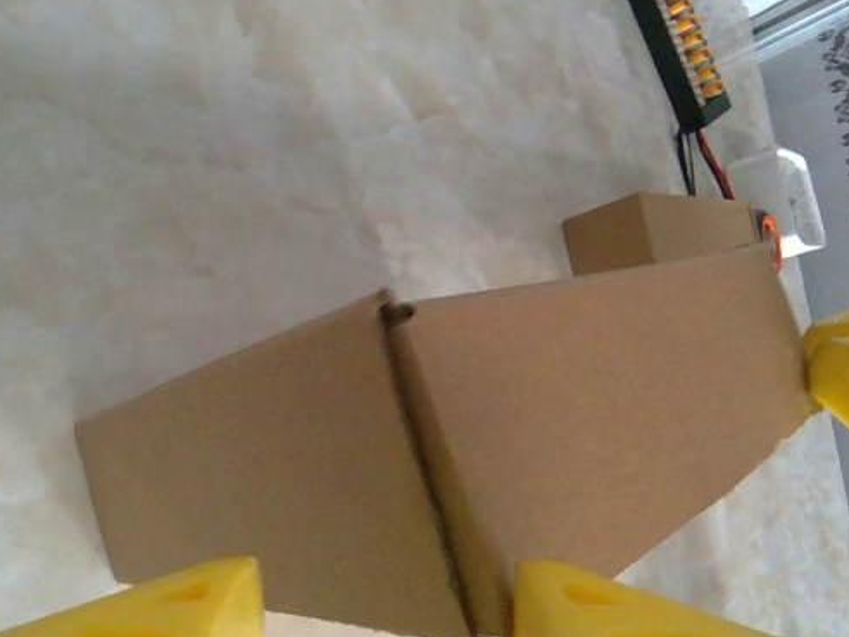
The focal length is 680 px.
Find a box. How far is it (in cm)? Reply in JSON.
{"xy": [392, 451], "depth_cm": 9.9}
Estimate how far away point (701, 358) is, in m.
0.150
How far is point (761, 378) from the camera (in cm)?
16.9
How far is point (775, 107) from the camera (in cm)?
74.8
